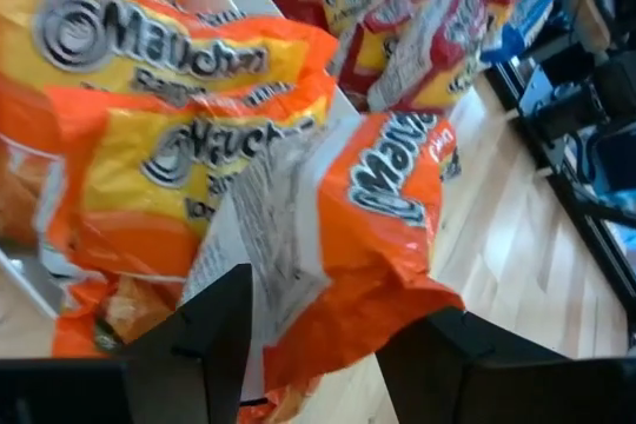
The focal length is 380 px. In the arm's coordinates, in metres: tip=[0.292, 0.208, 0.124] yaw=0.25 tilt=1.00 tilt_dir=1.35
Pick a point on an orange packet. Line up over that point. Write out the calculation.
Orange packet: pixel (376, 236)
Where the gripper would land: (308, 282)
Offset right in the picture ≈ -0.012 m (measured parallel to the ground, though from here the point appears right of the landing spot)
Offset up in the picture ≈ -0.002 m
Picture right, in the arm's axes = (cos(yaw), sin(yaw)) = (cos(0.25), sin(0.25)) = (0.969, 0.247)
Picture up, in the arm's axes = (-sin(yaw), cos(yaw)) = (-0.247, 0.969)
Move = offset right × picture right + offset up × picture up = -0.012 × (0.969, 0.247) + (-0.002) × (-0.247, 0.969) = (-0.011, -0.005) m
Goal = tip + move = (0.292, 0.208) + (-0.011, -0.005) = (0.281, 0.203) m
Distance to move = √((-0.011)² + (-0.005)²) = 0.012 m
Lined up before the move (within 0.02 m)? 0.012 < 0.02, so yes
